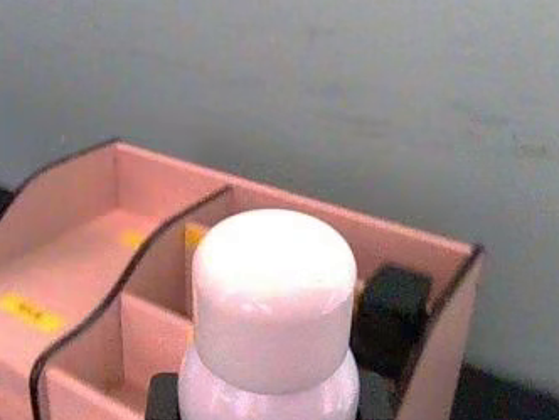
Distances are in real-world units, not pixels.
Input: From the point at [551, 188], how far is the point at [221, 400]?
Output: They're about 36.0 centimeters apart.
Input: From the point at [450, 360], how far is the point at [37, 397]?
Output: They're about 21.9 centimeters apart.
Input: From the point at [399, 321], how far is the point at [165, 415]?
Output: They're about 17.6 centimeters apart.
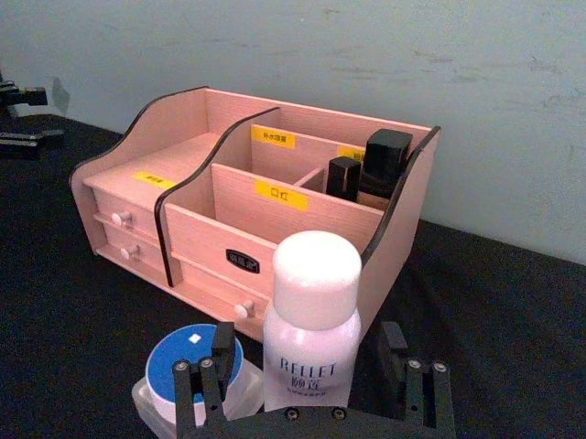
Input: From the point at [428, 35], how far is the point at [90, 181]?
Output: They're about 36.5 centimeters apart.
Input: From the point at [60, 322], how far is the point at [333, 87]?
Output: They're about 38.0 centimeters apart.
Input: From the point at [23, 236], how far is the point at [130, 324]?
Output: They're about 20.6 centimeters apart.
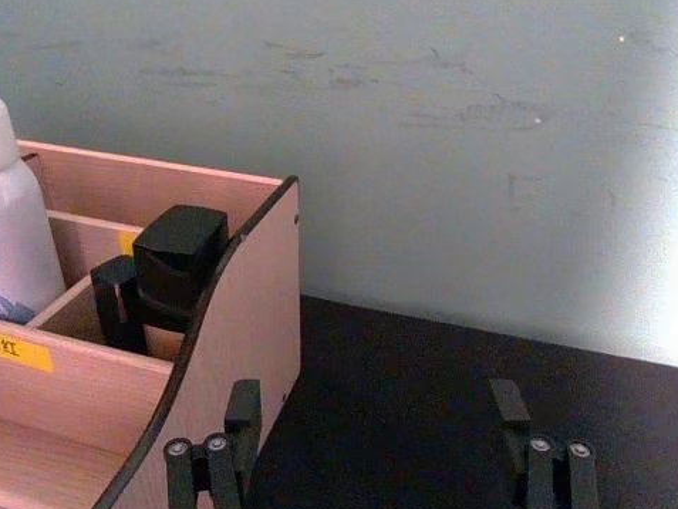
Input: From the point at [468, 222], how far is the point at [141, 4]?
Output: They're about 26.7 centimeters apart.
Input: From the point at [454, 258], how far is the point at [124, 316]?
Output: They're about 23.6 centimeters apart.
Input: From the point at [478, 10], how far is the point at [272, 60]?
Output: They're about 13.5 centimeters apart.
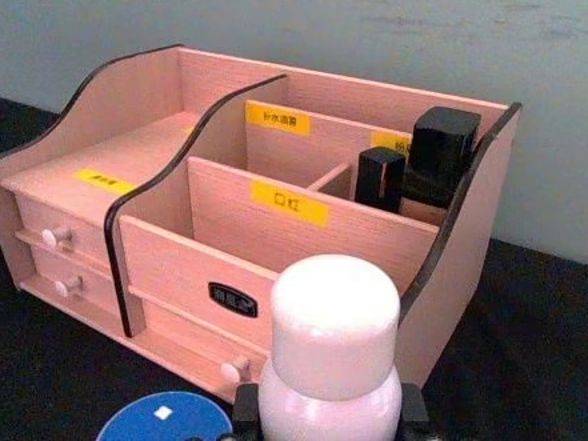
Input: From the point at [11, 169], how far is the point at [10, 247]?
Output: They're about 5.3 centimeters apart.
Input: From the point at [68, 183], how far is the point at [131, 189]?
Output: They're about 4.3 centimeters apart.
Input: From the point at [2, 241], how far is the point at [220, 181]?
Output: They're about 16.0 centimeters apart.
